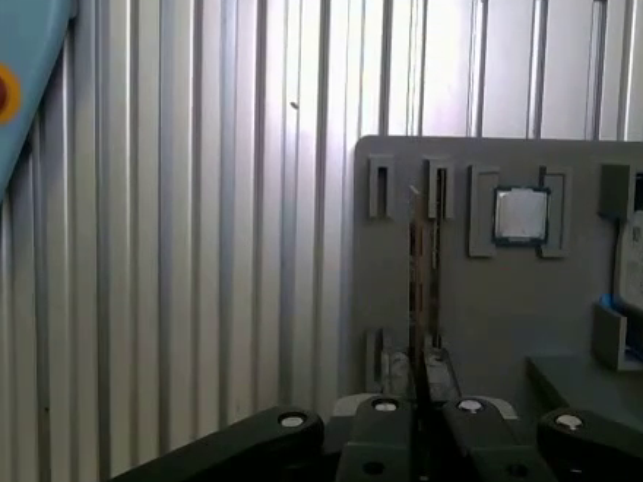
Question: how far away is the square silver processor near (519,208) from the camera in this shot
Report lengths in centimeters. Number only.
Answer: 35.9

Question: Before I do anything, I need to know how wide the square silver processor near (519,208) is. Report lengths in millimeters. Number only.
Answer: 34

